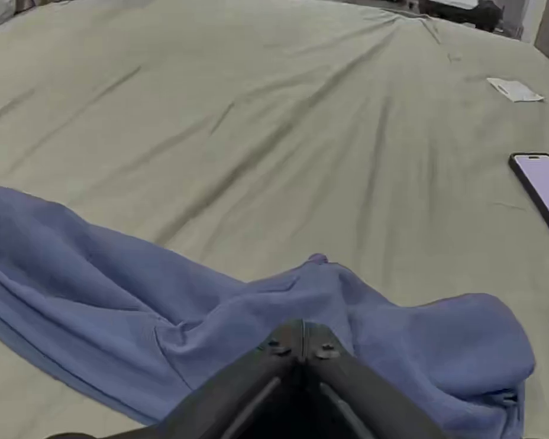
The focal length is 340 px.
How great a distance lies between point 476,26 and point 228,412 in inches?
118.45

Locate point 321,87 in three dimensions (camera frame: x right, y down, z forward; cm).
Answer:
(6.4, -18.2, 44.0)

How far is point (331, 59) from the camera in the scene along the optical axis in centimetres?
51.6

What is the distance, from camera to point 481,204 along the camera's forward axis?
0.969 feet

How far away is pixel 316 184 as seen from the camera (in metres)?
0.312

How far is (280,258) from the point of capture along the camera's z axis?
25.8 cm

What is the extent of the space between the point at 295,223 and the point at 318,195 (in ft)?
0.131

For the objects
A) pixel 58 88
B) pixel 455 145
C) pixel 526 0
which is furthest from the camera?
pixel 526 0

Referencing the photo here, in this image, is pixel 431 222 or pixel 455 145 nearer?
pixel 431 222

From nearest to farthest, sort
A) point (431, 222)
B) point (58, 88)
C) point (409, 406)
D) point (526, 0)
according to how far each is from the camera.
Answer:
point (409, 406) → point (431, 222) → point (58, 88) → point (526, 0)

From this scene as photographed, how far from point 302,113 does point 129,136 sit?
0.208 metres

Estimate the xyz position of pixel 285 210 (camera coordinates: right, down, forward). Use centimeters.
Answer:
(0.9, -0.7, 29.1)

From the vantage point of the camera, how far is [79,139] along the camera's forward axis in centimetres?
35.6

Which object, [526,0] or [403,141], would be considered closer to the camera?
[403,141]

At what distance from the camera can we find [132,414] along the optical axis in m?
0.169

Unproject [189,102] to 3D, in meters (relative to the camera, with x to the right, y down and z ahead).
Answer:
(-0.113, -0.147, 0.409)

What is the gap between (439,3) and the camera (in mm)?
2069

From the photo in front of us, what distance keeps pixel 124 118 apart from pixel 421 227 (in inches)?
14.22

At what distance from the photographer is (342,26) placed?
0.661 m

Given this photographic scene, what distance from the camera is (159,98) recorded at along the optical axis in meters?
0.418

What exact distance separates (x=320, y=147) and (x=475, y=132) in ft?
0.720

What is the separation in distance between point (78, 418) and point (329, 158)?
0.314m

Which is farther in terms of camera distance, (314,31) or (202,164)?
(314,31)
